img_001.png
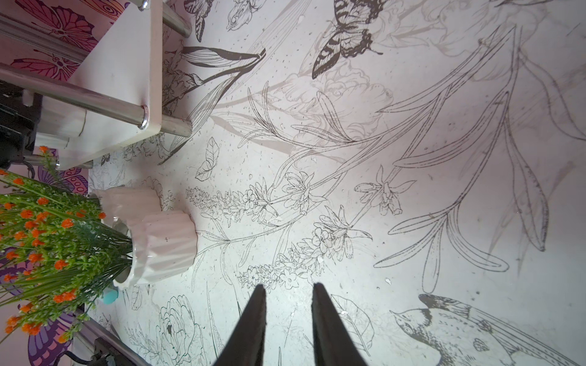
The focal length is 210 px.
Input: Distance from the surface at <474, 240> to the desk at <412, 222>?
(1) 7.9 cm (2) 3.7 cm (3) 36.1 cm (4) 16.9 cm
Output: (2) 3.7 cm
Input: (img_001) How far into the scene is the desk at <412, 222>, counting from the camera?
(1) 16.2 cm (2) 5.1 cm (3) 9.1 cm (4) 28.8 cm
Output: (1) 16.2 cm
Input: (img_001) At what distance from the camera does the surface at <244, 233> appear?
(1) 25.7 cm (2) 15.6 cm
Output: (1) 25.7 cm
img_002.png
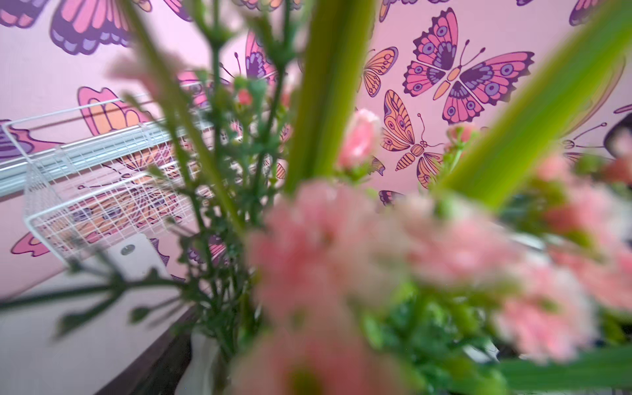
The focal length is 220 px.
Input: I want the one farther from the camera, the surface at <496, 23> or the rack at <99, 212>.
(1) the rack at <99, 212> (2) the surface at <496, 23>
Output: (2) the surface at <496, 23>
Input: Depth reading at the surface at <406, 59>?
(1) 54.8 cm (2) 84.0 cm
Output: (1) 54.8 cm
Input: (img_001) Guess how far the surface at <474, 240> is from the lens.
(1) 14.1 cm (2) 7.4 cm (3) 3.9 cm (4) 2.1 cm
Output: (1) 14.1 cm
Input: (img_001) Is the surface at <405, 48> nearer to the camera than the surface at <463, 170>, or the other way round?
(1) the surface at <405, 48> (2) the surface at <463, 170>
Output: (2) the surface at <463, 170>
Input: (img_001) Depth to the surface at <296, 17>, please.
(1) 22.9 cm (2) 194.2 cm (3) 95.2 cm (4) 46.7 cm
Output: (1) 22.9 cm
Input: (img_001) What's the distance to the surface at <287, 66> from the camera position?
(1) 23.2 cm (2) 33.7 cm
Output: (1) 23.2 cm
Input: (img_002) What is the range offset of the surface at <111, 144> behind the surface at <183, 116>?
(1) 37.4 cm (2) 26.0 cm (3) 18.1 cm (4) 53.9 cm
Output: (2) 26.0 cm
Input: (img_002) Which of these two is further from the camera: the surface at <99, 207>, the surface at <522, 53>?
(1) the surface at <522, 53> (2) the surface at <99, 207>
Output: (1) the surface at <522, 53>
